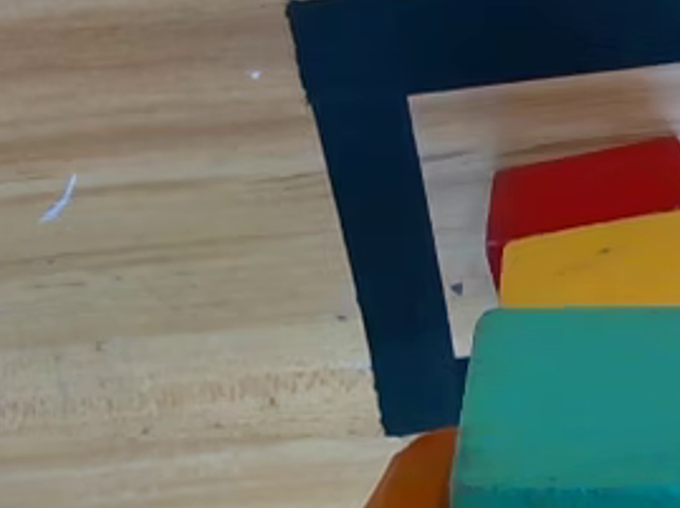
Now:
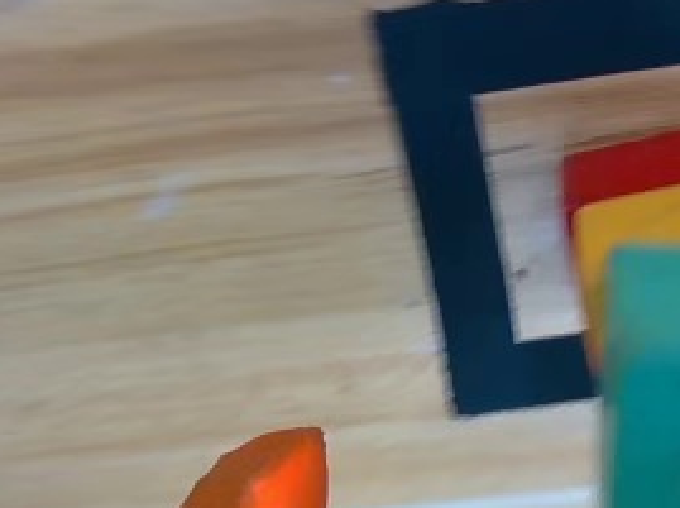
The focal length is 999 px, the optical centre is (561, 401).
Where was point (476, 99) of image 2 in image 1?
[412, 100]
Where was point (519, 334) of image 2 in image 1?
[454, 351]
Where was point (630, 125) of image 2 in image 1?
[577, 132]
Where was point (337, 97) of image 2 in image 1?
[253, 93]
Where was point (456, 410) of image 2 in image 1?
[384, 430]
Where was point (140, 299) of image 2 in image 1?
[40, 307]
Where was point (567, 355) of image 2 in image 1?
hidden
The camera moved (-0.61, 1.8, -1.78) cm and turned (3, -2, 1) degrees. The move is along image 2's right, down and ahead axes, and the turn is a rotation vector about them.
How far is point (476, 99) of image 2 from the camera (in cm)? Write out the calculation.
In image 1: (412, 100)
Lens distortion: small
Corrected for the turn = (412, 100) rotated by (-3, 2, -1) degrees = (445, 160)
Shift in y = 160 - 99 = 61 px
Pixels from centre = 160 - 401 = -241 px
Depth = (focal length × move down - pixels from centre × move ahead) / shift = (999 × 1.8 - (-241) × (-1.78)) / 61 = (1798.2 - 428.98) / 61 = 1369.22 / 61 = 22.4 cm
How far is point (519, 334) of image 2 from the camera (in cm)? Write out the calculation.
In image 1: (454, 351)
Lens distortion: small
Corrected for the turn = (454, 351) rotated by (-3, 2, -1) degrees = (489, 405)
Shift in y = 405 - 334 = 71 px
Pixels from centre = 405 - 401 = 4 px
Depth = (focal length × move down - pixels from centre × move ahead) / shift = (999 × 1.8 - 4 × (-1.78)) / 71 = (1798.2 - (-7.12)) / 71 = 1805.32 / 71 = 25.4 cm
